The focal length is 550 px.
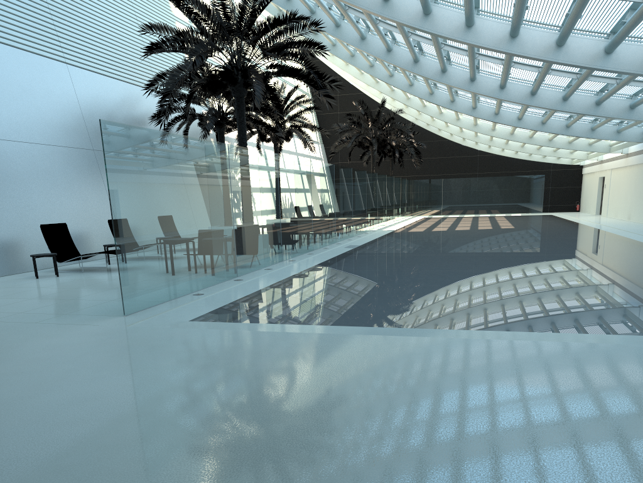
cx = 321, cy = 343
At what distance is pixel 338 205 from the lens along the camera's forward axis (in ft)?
64.0

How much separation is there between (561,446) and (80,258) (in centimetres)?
1319

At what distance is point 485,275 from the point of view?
11.0 meters

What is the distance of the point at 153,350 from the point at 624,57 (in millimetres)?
11117

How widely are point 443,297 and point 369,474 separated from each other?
19.9 feet

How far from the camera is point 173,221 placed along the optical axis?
9017 mm

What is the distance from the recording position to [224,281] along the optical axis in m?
10.9

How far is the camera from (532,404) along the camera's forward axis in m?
4.13

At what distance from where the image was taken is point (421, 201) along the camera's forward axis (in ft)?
135

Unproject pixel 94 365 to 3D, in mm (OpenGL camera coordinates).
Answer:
(-2280, -222, -5499)

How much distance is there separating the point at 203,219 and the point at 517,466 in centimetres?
811

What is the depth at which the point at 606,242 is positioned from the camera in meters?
16.9

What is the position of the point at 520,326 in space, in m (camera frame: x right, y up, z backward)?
(2.45, 0.21, -6.74)

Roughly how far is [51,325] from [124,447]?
15.0 feet

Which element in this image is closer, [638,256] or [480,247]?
[638,256]

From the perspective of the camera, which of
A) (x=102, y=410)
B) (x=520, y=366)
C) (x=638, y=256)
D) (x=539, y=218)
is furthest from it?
(x=539, y=218)

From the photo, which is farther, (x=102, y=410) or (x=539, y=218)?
(x=539, y=218)

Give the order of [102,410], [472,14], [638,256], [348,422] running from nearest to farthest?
[348,422]
[102,410]
[472,14]
[638,256]

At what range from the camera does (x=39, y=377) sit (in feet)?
17.0

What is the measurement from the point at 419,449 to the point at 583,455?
976 millimetres

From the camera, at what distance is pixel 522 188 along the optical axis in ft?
128

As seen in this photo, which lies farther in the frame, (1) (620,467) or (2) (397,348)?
(2) (397,348)

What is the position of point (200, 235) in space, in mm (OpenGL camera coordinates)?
(-2190, 1954, -9919)
